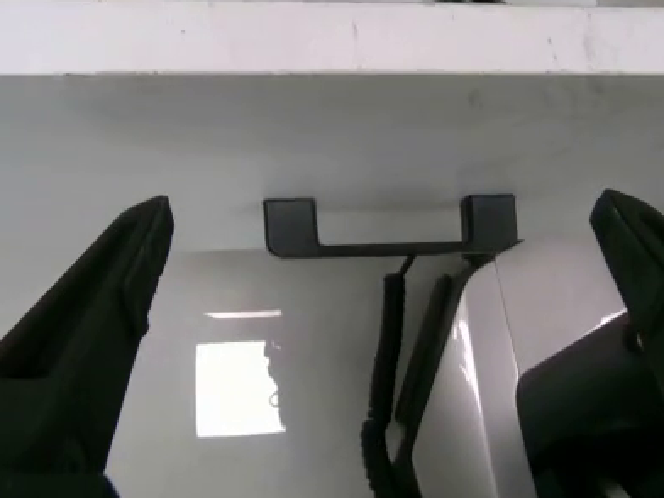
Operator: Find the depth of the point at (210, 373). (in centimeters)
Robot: That's 64.2 centimeters.
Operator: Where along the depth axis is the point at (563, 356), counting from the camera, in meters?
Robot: That's 0.444 meters.
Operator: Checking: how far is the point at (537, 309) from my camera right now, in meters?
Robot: Around 0.449 meters.
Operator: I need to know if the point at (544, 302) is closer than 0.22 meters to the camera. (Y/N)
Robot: N
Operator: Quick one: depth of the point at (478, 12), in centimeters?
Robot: Maybe 13.5 centimeters.
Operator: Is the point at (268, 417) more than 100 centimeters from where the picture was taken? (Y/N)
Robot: N
